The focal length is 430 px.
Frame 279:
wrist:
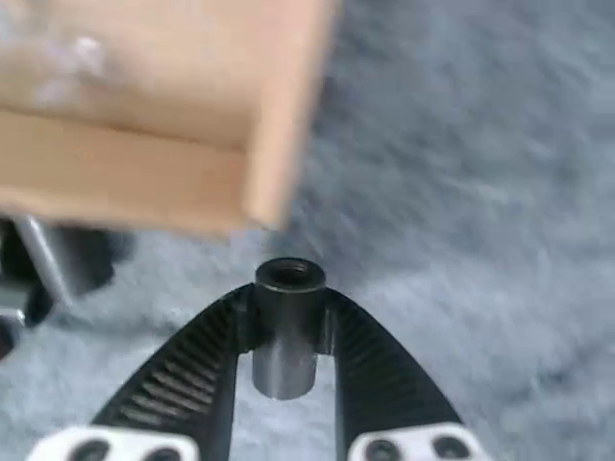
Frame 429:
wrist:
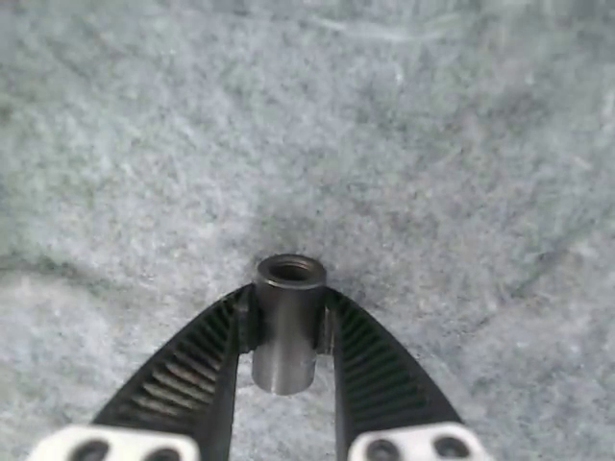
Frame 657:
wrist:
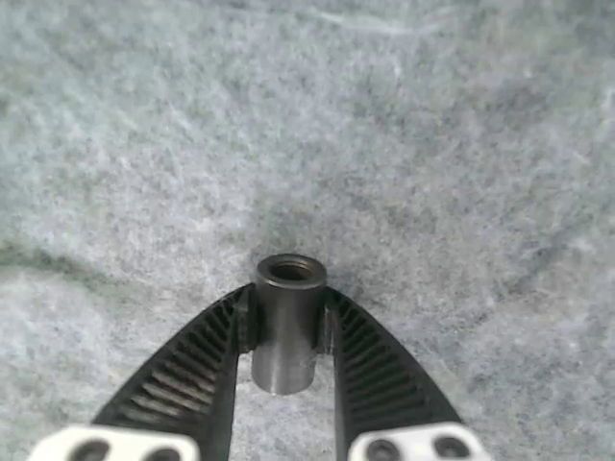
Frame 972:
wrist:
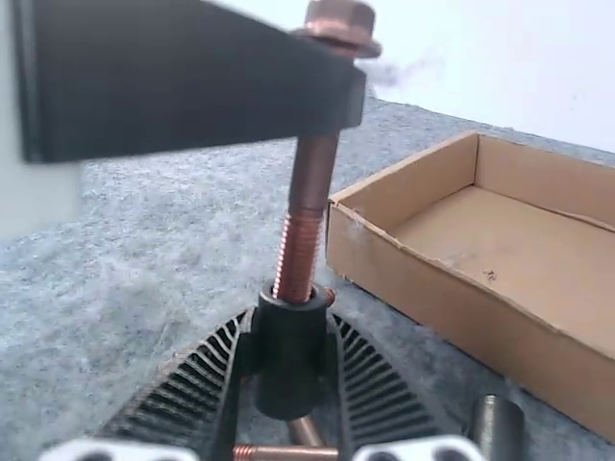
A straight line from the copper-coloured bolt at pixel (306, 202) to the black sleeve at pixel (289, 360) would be 0.041 m long.
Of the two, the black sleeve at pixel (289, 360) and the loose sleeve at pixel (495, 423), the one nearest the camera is the black sleeve.
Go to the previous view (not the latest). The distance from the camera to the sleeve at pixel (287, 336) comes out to 0.109 m.
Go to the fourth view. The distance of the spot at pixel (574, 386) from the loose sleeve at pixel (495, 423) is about 0.033 m.
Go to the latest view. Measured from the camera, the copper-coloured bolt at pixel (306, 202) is 0.106 m away.
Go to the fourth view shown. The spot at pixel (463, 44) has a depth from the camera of 0.413 m.
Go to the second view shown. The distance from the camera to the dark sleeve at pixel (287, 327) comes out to 0.108 m.
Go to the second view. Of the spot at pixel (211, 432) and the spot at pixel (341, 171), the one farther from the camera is the spot at pixel (341, 171).
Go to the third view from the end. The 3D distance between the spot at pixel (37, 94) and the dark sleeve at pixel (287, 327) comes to 0.081 m.
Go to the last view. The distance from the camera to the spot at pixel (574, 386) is 0.162 m.
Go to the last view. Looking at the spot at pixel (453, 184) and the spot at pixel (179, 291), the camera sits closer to the spot at pixel (179, 291).
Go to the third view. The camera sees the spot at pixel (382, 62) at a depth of 0.098 m.
